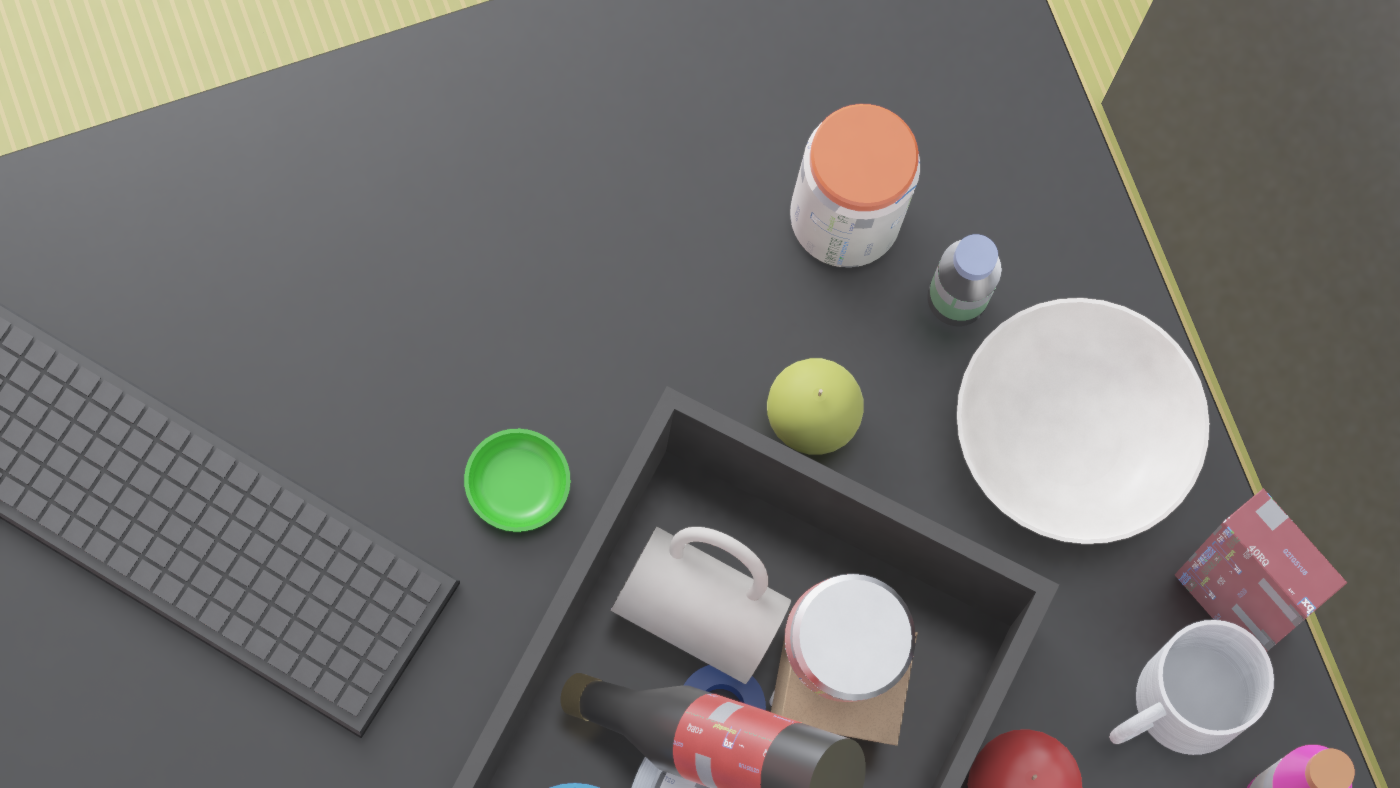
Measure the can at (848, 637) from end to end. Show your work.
Actual size ≈ 8.8 cm
Edge pixels: (787, 653), (913, 622)
Apparent size = sqrt((913 - 787)^2 + (653 - 622)^2) = 130 px
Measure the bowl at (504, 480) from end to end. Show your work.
Actual size ≈ 7.5 cm
Edge pixels: (464, 480), (569, 480)
Apparent size = 569 - 464 = 105 px
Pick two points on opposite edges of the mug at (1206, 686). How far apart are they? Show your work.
Actual size ≈ 10.2 cm
Edge pixels: (1155, 738), (1255, 638)
Apparent size = sqrt((1255 - 1155)^2 + (738 - 638)^2) = 141 px
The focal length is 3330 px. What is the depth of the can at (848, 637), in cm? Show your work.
Depth = focal length * actual size / apparent size = 3330 * 8.8 / 130 = 225.4 cm
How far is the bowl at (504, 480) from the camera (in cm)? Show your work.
Depth = focal length * actual size / apparent size = 3330 * 7.5 / 105 = 237.9 cm
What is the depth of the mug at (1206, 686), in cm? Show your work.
Depth = focal length * actual size / apparent size = 3330 * 10.2 / 141 = 240.9 cm
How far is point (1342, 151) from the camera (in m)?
2.759
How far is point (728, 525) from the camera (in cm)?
238.1
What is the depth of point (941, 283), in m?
2.376
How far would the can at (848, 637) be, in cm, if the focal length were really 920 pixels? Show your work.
Depth = focal length * actual size / apparent size = 920 * 8.8 / 130 = 62.3 cm
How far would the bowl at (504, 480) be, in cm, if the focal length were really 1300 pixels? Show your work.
Depth = focal length * actual size / apparent size = 1300 * 7.5 / 105 = 92.9 cm
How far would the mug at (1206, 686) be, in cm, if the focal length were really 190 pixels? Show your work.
Depth = focal length * actual size / apparent size = 190 * 10.2 / 141 = 13.7 cm
